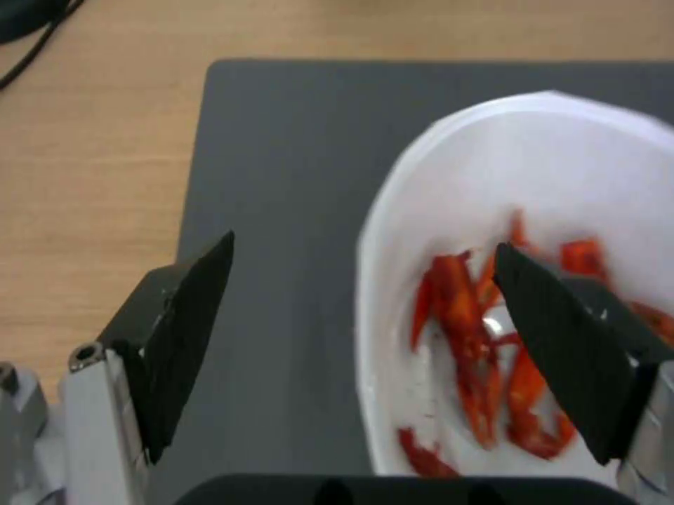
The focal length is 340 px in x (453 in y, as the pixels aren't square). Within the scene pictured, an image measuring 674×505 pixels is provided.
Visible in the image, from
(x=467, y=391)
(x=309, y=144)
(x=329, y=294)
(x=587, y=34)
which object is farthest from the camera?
(x=587, y=34)

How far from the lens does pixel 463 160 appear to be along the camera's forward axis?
0.657 feet

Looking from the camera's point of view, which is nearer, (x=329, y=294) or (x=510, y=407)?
(x=510, y=407)

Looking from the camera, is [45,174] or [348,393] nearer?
[348,393]

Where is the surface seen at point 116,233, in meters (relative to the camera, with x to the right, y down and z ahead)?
(-0.172, -0.012, 0.265)

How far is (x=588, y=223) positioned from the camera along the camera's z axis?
0.700 ft

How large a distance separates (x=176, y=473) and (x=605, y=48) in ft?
1.701

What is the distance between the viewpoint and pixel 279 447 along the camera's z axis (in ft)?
0.687

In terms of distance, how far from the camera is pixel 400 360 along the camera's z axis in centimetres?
21.3

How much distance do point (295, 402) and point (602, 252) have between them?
0.210 meters

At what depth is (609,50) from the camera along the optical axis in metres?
0.382

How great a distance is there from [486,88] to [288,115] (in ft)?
0.666

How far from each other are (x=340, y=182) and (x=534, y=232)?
148mm

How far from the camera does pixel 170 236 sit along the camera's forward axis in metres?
0.266

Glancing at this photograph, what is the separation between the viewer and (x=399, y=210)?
0.184 m

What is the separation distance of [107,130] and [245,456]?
0.254 metres

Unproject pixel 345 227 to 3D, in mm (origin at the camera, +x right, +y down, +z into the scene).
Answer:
(7, -16, 275)

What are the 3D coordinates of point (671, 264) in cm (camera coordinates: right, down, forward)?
(19.4, 0.5, 19.5)

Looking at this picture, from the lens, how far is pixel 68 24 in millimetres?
364

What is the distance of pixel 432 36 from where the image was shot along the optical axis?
0.381 m

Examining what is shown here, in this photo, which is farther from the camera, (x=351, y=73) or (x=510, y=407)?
(x=351, y=73)

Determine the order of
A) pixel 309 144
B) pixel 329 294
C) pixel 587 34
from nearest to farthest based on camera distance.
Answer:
1. pixel 329 294
2. pixel 309 144
3. pixel 587 34

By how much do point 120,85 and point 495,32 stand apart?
40.3 centimetres
